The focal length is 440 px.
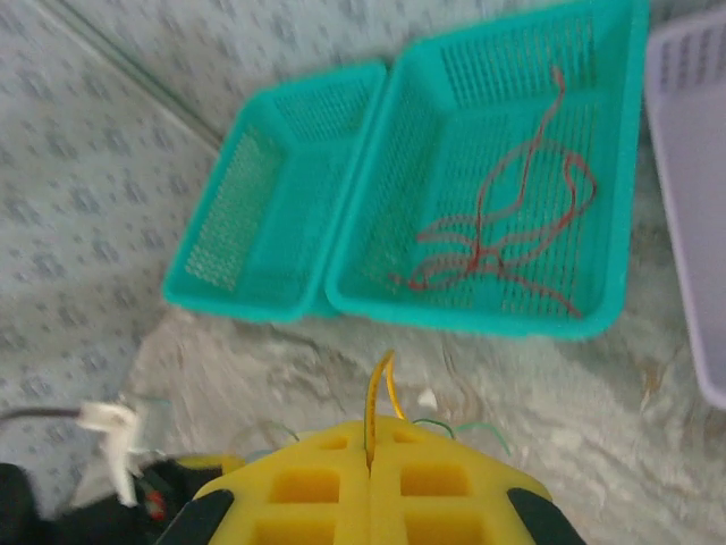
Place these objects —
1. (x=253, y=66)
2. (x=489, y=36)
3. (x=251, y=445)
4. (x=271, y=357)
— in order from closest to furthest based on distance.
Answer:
(x=489, y=36)
(x=251, y=445)
(x=271, y=357)
(x=253, y=66)

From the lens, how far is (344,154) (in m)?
0.671

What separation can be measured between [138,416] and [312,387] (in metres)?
0.225

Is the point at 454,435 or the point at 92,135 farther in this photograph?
the point at 92,135

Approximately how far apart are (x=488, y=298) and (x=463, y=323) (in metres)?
0.117

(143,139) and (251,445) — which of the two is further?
(143,139)

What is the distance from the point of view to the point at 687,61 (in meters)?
0.415

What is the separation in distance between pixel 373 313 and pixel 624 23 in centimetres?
36.2

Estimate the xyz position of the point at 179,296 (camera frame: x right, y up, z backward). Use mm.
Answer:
(-235, -30, -561)

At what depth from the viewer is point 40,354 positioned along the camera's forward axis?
66.9 centimetres

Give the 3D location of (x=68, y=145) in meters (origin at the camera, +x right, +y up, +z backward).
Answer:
(-0.461, 0.198, -0.683)

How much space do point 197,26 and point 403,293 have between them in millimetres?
489

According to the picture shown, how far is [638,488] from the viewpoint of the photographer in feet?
1.117

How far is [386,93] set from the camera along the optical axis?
0.524m

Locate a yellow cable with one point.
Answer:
[371, 408]

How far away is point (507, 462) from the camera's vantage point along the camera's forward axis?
393mm

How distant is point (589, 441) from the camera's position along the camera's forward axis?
36.9 cm

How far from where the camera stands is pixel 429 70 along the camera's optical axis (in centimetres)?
54.7
